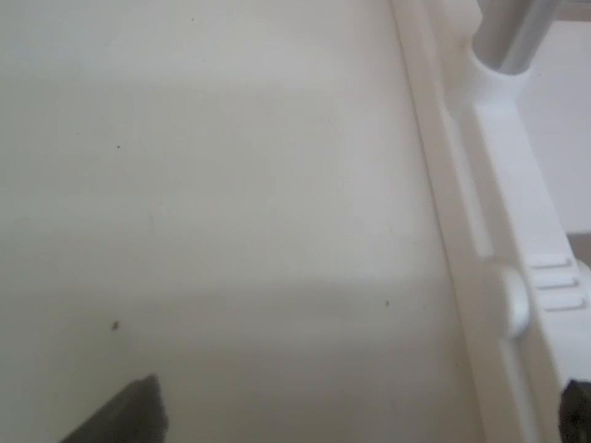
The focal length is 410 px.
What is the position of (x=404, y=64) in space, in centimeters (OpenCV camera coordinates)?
(6.0, -8.1, 21.1)

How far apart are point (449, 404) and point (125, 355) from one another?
112mm

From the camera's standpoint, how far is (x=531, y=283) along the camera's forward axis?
0.396 feet

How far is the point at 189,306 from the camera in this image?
16.2cm

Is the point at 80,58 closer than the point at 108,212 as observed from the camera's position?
No

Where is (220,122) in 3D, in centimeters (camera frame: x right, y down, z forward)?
(-3.3, -4.4, 19.6)

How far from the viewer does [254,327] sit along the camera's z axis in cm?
15.8

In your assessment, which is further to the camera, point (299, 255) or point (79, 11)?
point (79, 11)

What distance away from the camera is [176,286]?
0.17 m

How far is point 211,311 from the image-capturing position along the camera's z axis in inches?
6.33

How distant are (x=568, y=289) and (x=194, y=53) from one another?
195 mm

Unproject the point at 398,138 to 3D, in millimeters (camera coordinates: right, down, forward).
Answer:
(50, -38, 190)

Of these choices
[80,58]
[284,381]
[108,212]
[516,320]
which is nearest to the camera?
[516,320]

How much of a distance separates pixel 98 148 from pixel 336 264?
11.3 centimetres

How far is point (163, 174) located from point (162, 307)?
53 mm

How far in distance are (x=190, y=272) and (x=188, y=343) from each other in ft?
0.08

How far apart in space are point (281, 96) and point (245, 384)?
0.395ft

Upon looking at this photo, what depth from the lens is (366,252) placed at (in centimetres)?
16.8

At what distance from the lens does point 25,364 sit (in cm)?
15.6

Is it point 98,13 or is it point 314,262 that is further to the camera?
point 98,13

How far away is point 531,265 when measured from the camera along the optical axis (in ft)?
0.40

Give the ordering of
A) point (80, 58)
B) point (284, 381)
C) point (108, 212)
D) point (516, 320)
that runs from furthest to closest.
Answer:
point (80, 58) > point (108, 212) > point (284, 381) > point (516, 320)

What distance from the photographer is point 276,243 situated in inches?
6.71
